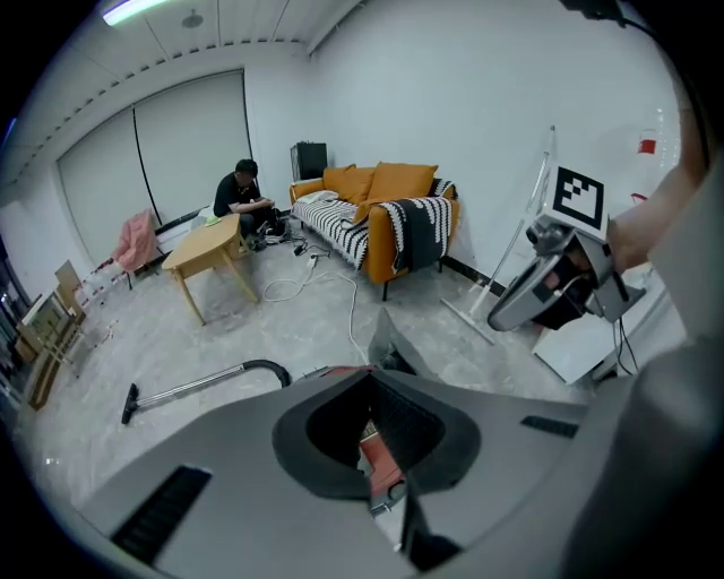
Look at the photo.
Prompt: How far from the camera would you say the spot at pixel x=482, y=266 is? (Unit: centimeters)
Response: 107.8 centimeters.

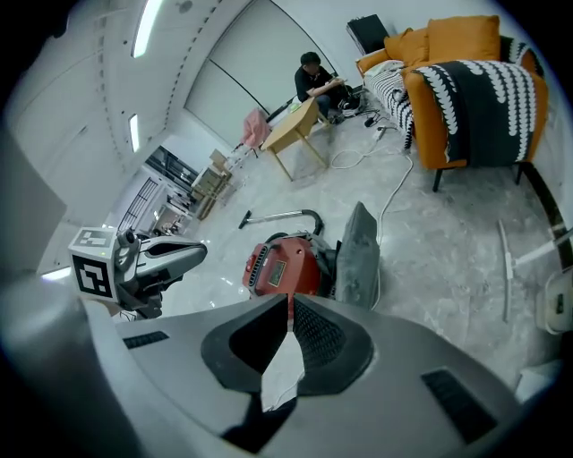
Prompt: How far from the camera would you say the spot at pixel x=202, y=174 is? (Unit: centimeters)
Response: 237.8 centimeters.

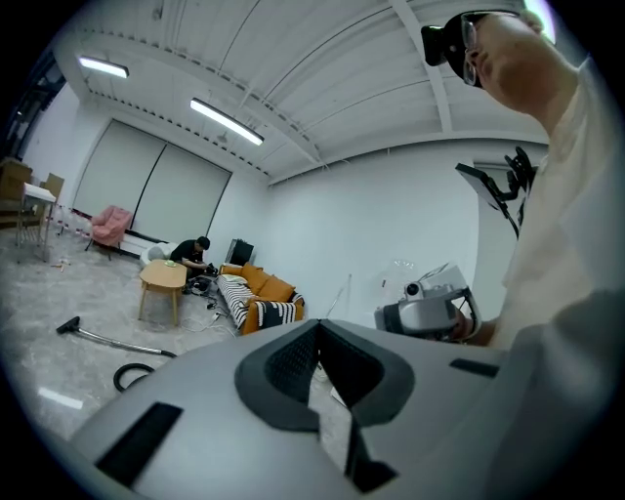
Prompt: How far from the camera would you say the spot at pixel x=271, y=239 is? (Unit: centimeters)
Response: 289.7 centimeters.

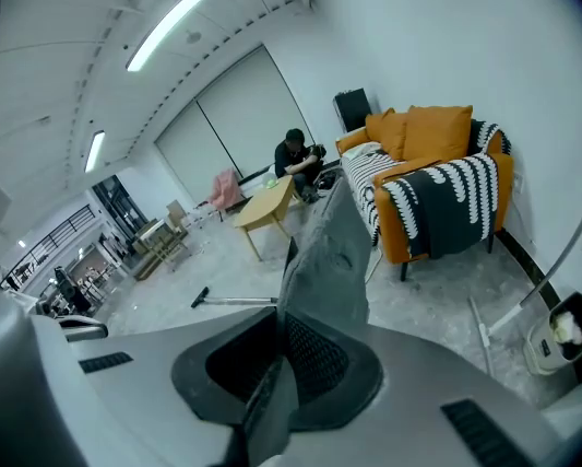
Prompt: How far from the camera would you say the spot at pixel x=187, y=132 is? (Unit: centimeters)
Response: 299.7 centimeters.

